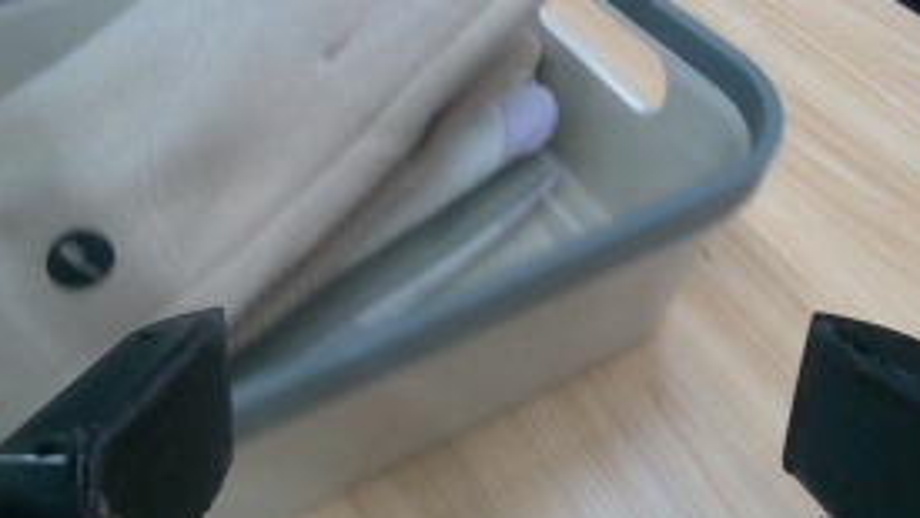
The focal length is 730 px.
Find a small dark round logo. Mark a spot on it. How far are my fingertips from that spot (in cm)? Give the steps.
Where the fingertips would meet: at (494, 362), depth ≈ 11.2 cm
Small dark round logo: at (81, 252), depth ≈ 17.9 cm
Ahead = object depth - fingertip depth = 17.9 - 11.2 = 6.7 cm
Right of the fingertips ≈ -9.6 cm
Down from the fingertips ≈ -2.3 cm
Distance = √(ahead² + right² + down²) = √(6.7² + (-9.6)² + (-2.3)²) = 11.9 cm
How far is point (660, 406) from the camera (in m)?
0.240
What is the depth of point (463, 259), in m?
0.257
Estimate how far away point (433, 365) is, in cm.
17.7
